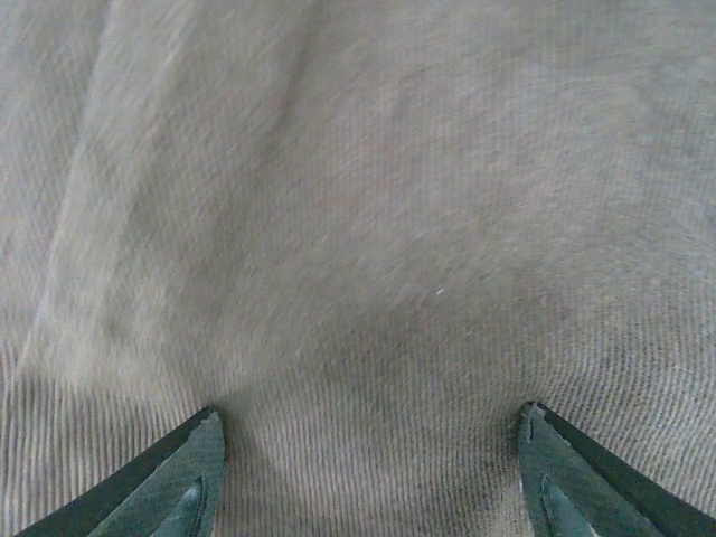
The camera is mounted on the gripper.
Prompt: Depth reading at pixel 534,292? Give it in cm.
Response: 9.2 cm

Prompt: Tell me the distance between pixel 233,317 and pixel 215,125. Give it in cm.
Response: 4.0 cm

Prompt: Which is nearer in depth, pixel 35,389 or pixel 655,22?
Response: pixel 655,22

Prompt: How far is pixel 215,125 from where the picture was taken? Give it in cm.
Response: 8.6 cm

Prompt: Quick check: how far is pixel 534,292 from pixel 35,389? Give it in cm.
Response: 11.6 cm

